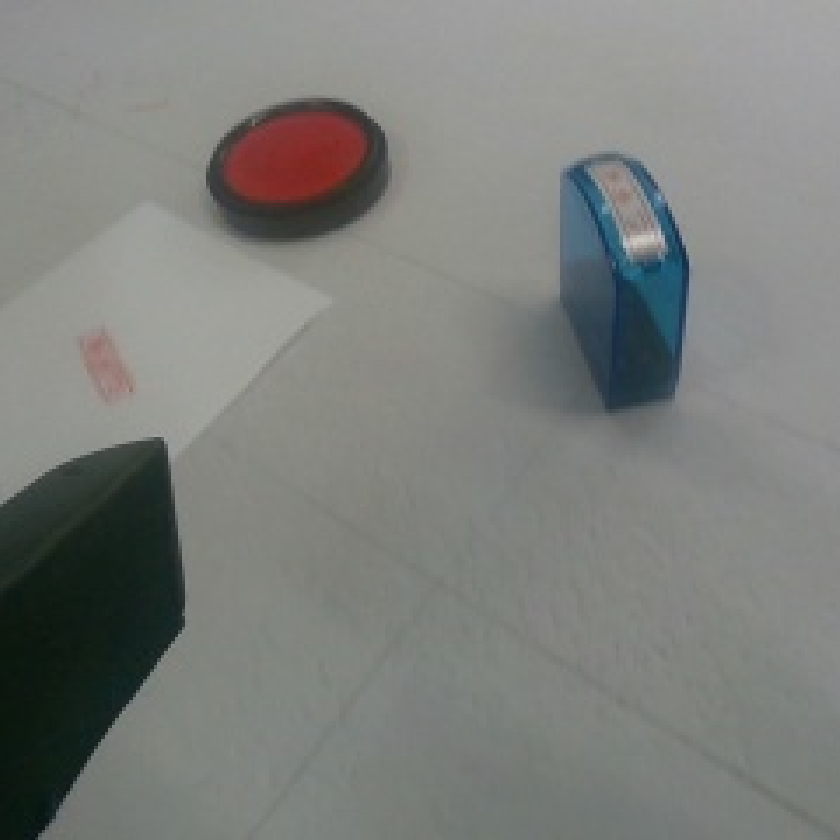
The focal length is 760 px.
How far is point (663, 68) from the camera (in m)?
0.32
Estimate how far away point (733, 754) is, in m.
0.17
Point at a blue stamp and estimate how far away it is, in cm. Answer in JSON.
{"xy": [621, 285], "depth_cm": 18.5}
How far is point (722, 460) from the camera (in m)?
0.21
